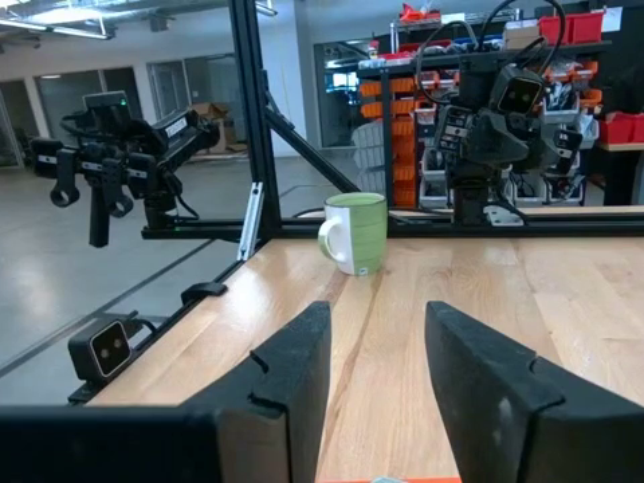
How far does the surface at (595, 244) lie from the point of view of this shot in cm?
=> 64.3 centimetres
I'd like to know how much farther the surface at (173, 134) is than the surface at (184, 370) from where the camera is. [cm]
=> 41.3 centimetres
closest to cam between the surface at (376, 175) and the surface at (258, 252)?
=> the surface at (258, 252)
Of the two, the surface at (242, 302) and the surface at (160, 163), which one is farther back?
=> the surface at (160, 163)
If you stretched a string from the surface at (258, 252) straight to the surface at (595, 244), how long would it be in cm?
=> 53.2 centimetres
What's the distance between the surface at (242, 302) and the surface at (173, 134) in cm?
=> 43.7 centimetres
